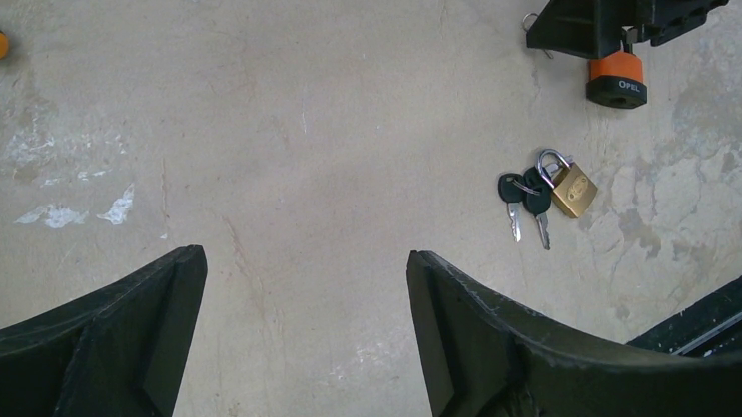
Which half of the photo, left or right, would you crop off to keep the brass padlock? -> left
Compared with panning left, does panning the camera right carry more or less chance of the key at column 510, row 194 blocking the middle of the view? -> more
